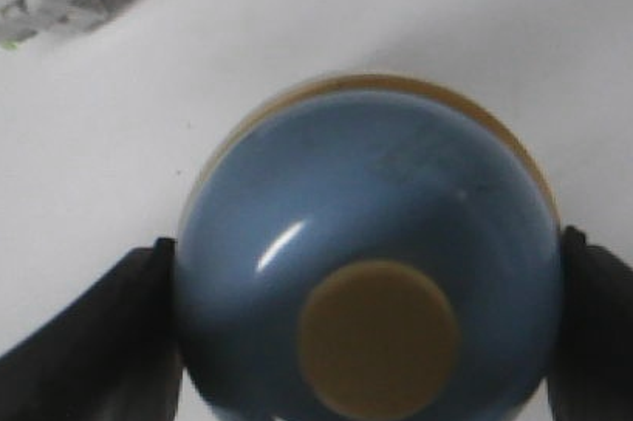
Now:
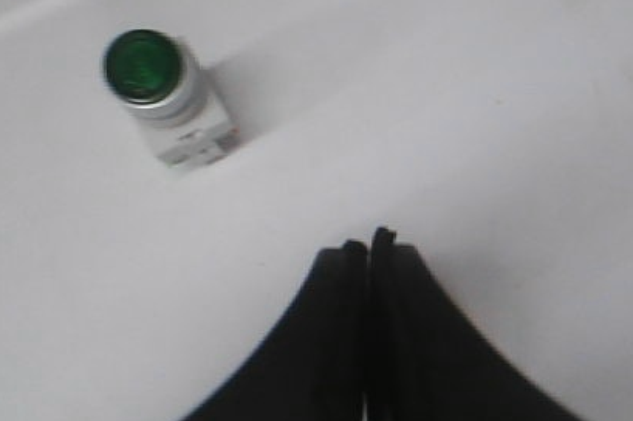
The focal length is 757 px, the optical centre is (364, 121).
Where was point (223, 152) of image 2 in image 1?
[103, 16]
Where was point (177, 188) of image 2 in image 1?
[50, 68]
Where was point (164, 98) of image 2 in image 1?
out of view
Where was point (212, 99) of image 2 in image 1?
out of view
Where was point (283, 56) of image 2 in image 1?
out of view
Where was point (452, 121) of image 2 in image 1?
out of view
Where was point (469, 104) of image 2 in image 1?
out of view
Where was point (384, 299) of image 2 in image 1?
on the gripper
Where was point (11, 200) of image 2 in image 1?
out of view
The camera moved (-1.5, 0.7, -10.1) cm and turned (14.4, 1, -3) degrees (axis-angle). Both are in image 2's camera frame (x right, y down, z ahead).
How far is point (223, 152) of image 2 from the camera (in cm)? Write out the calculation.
In image 1: (103, 16)
Lens distortion: small
Corrected for the turn = (103, 16) rotated by (-14.4, -1, 3) degrees = (90, 193)
Parallax in x = 90 - 223 = -133 px
Pixels from centre = 90 - 364 = -274 px
Depth = (focal length · move right - pixels from centre · move ahead) / parallax = (757 · (-1.5) - (-274) · (-10.1)) / (-133) = (-1135.5 - 2767.4) / (-133) = -3902.9 / (-133) = 29.3 cm
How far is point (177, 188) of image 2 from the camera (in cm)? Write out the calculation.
In image 1: (50, 68)
Lens distortion: small
Corrected for the turn = (50, 68) rotated by (-14.4, -1, 3) degrees = (29, 243)
Parallax in x = 29 - 177 = -148 px
Pixels from centre = 29 - 364 = -335 px
Depth = (focal length · move right - pixels from centre · move ahead) / parallax = (757 · (-1.5) - (-335) · (-10.1)) / (-148) = (-1135.5 - 3383.5) / (-148) = -4519 / (-148) = 30.5 cm
